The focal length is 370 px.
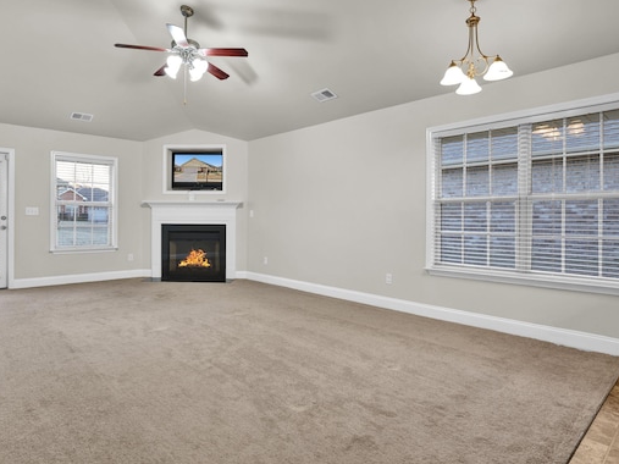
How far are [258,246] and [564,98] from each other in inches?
192

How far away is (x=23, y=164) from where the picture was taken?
18.7 ft

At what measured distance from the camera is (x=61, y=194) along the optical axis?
6115mm

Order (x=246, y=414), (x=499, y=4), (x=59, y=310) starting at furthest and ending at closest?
1. (x=59, y=310)
2. (x=499, y=4)
3. (x=246, y=414)

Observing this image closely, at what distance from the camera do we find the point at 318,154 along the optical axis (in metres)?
5.61

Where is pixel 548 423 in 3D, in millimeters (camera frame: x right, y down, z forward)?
(1355, 1083, 2144)

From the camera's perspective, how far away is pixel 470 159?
4.12 metres

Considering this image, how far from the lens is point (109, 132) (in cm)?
632

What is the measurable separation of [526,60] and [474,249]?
6.31 ft

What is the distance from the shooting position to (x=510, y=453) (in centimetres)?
185

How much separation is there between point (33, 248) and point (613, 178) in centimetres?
760

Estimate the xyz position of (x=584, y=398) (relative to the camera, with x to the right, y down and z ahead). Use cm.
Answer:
(177, 107, 244)

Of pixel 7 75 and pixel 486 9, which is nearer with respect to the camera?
pixel 486 9

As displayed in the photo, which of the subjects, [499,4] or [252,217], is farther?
[252,217]

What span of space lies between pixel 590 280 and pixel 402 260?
6.07 feet

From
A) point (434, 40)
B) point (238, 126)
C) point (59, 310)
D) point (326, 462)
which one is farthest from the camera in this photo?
point (238, 126)

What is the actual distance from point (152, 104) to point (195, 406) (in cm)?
503

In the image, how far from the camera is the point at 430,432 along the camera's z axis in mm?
2010

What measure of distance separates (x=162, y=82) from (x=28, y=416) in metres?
4.58

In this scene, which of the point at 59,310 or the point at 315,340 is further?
the point at 59,310

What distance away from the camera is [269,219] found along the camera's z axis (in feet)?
21.2

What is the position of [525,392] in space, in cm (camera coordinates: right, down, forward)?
(144, 107, 251)

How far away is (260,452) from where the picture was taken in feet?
5.90
